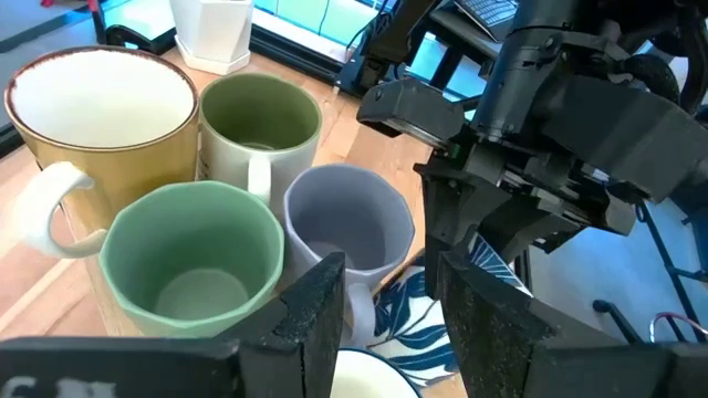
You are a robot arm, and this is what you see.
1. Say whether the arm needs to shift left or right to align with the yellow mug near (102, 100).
Left
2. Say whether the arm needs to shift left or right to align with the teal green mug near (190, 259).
Left
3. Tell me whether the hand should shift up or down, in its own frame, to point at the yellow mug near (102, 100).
Up
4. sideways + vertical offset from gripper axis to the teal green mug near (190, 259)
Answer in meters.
Left 0.129 m and down 0.069 m
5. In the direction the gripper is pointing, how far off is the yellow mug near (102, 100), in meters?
Around 0.132 m
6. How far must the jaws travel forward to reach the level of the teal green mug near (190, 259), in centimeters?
Around 12.8 cm
